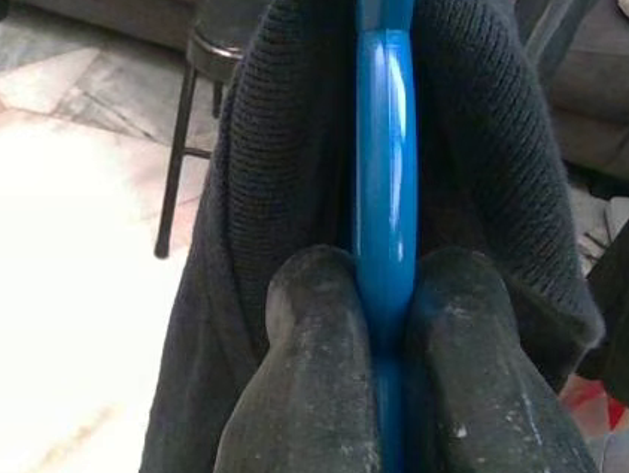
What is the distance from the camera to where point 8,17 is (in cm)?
134.4

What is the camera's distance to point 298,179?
106 mm

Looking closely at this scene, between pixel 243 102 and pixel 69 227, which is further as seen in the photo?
pixel 69 227

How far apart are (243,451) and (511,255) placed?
6.4 cm

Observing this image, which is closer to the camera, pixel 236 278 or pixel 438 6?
pixel 438 6

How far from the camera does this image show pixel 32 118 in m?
1.14

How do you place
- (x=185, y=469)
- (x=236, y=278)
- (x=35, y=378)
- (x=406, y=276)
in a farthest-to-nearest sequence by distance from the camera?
(x=35, y=378) > (x=185, y=469) > (x=236, y=278) > (x=406, y=276)

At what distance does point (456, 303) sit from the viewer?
7.7cm

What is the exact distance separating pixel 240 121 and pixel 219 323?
0.04 m

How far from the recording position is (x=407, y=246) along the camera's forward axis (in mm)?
83

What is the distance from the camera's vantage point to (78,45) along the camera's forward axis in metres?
1.33

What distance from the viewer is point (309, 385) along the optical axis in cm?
6.2

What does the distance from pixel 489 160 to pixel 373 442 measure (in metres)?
0.06

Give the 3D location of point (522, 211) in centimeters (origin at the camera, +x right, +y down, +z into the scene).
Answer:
(3.5, -0.4, 10.1)

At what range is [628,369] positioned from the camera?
0.68 metres

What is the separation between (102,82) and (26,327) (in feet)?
1.95

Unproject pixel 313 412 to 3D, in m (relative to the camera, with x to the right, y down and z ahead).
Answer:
(0.000, 0.017, 0.059)

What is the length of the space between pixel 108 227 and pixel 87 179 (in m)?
0.12

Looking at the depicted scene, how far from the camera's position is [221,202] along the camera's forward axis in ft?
0.37

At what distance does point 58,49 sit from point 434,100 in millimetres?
1378

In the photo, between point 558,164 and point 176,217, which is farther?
point 176,217

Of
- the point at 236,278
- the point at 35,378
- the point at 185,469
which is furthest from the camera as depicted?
the point at 35,378

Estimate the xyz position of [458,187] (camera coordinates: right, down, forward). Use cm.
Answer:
(2.5, -0.9, 10.5)
